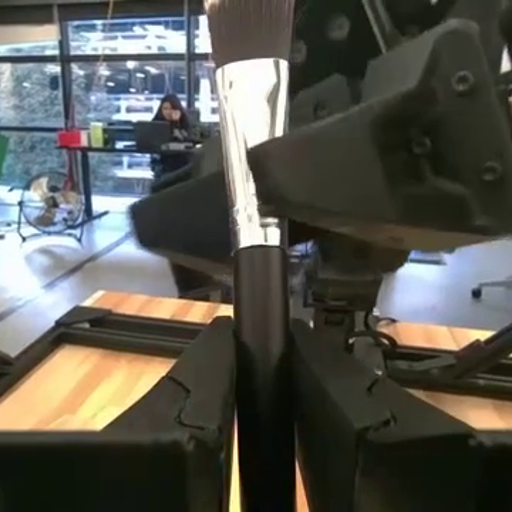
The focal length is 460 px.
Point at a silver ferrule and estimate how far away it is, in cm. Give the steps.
Location: (252, 80)
Endpoints: (251, 60), (251, 245)
Size in pixels = 245 − 60 = 185 px
Actual size ≈ 3.9 cm
Distance = focal length × actual size ÷ size in pixels = 460 × 3.9 ÷ 185 = 9.7 cm
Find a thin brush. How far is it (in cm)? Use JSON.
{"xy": [252, 23], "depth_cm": 9.5}
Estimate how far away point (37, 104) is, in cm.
451.5
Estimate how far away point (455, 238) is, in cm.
12.6
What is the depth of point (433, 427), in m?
0.059
